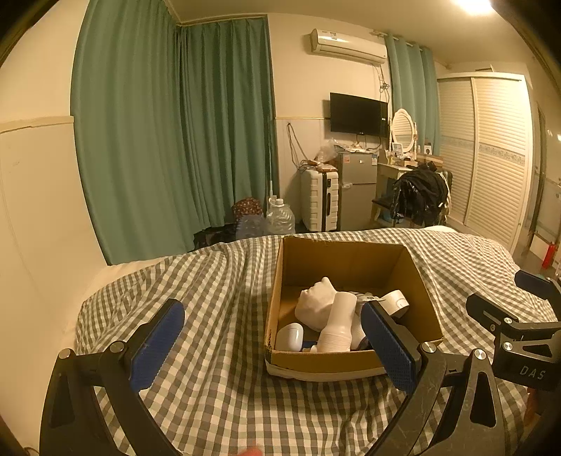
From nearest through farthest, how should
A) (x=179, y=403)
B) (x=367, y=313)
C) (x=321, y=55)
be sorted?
1. (x=367, y=313)
2. (x=179, y=403)
3. (x=321, y=55)

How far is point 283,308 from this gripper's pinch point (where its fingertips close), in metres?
0.220

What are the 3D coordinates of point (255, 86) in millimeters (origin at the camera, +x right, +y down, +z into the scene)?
(-188, -1494, 1751)

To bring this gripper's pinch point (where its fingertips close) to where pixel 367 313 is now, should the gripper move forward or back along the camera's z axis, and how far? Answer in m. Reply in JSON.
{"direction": "back", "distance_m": 0.028}

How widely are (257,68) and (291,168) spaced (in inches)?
45.77

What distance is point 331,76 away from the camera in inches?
67.70

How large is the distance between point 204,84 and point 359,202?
6.358 ft

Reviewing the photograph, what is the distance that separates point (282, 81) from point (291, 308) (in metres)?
2.183

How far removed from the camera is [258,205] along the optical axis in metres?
2.173

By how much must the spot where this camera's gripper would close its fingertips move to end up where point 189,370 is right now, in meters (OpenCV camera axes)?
(-0.097, 0.119, 0.065)

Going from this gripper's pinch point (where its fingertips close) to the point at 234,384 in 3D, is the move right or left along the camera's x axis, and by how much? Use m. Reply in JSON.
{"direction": "left", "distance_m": 0.045}

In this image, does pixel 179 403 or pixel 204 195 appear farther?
pixel 204 195

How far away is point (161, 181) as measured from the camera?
3.981ft

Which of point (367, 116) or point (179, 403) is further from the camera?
point (367, 116)

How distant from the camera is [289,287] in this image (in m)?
0.372

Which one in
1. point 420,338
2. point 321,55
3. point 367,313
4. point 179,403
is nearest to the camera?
point 367,313

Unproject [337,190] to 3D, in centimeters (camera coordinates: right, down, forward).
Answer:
(55.6, -39.8, 179.4)

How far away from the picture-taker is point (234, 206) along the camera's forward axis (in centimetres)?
217.8

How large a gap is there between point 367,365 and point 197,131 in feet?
7.220

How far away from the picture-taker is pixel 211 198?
7.026ft

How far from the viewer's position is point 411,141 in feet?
6.335

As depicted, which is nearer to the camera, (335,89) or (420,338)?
(420,338)

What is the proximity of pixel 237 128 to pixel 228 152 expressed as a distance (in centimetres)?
25.8

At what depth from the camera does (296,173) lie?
2.116 metres

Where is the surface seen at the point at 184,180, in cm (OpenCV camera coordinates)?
(-86.2, -53.3, 187.9)

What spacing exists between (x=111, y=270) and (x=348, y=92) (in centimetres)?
245.0

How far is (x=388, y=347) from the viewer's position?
7.4 centimetres
